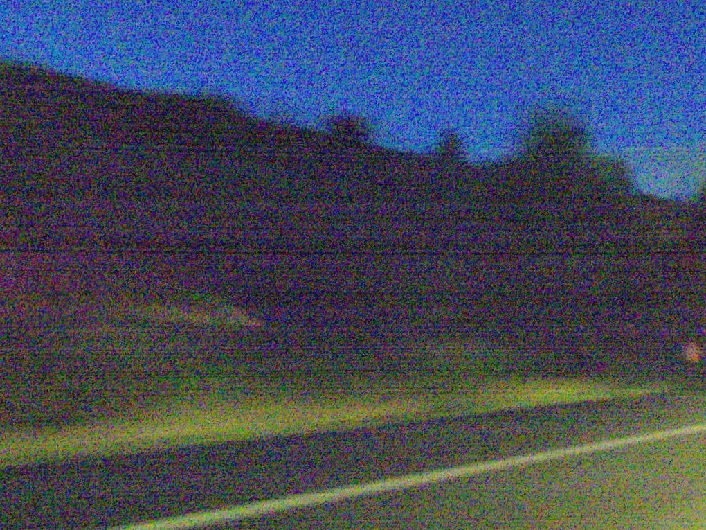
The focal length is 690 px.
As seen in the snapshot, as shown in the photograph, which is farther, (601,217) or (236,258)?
(601,217)

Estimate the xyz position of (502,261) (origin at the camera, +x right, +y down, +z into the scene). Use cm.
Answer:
(507, -13, 2278)

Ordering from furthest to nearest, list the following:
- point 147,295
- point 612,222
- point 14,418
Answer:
point 612,222 → point 147,295 → point 14,418

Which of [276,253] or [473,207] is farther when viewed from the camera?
[473,207]

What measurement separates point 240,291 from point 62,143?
7957mm

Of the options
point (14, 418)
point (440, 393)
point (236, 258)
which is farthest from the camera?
point (236, 258)

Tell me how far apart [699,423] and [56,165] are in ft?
55.8

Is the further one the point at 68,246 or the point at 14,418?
the point at 68,246

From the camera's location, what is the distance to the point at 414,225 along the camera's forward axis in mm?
23217

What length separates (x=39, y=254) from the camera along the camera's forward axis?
14.9 meters

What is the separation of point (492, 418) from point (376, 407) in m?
1.87

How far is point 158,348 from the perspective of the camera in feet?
43.2

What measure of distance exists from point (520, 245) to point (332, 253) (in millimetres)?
8592

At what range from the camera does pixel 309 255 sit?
19.2 metres

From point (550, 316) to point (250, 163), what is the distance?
1277 cm

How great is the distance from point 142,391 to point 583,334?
12.4m

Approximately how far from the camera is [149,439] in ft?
30.0

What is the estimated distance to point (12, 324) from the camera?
42.4 feet

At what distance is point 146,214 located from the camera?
18.4 m

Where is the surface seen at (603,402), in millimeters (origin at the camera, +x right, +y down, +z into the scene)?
(4239, 2228, 11070)

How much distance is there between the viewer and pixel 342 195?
25121mm

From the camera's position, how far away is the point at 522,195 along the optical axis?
87.8 ft

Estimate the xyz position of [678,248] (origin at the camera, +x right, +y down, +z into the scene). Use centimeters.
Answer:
(1429, -77, 2851)
